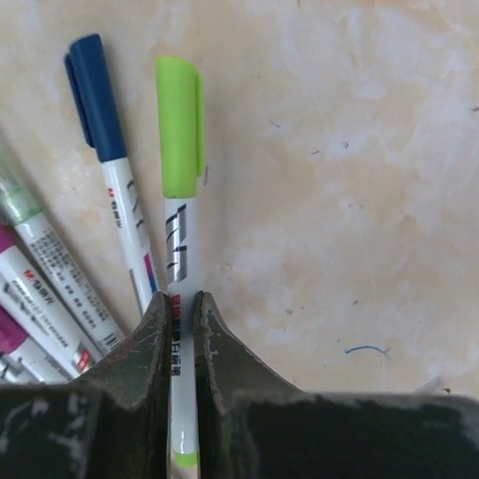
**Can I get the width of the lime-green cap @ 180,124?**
About 1.4 cm.

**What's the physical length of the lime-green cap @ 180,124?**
About 4.2 cm.

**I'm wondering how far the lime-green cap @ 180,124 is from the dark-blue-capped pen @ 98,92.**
About 3.6 cm.

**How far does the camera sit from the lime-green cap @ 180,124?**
About 13.1 cm.

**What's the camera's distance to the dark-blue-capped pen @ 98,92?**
About 14.6 cm.

